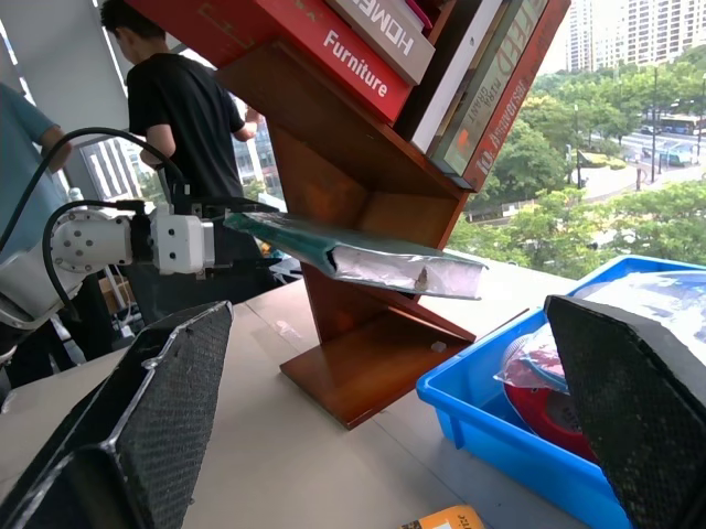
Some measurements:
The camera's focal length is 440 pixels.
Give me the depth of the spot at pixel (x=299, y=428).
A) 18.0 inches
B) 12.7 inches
A)
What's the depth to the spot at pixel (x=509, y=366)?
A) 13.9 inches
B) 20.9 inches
A)
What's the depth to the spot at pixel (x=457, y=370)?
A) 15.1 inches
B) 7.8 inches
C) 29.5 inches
A)
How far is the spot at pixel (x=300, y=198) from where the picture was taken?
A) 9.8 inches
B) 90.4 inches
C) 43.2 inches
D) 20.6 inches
D)
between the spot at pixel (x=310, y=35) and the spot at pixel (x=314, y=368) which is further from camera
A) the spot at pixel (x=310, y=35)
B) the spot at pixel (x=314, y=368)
B)
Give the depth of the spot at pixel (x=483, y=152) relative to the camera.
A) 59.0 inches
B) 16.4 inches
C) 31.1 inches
B)
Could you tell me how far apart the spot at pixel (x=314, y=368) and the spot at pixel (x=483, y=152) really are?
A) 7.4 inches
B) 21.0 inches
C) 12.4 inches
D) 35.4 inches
C)
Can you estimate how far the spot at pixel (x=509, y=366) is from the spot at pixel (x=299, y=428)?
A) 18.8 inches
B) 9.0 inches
B)
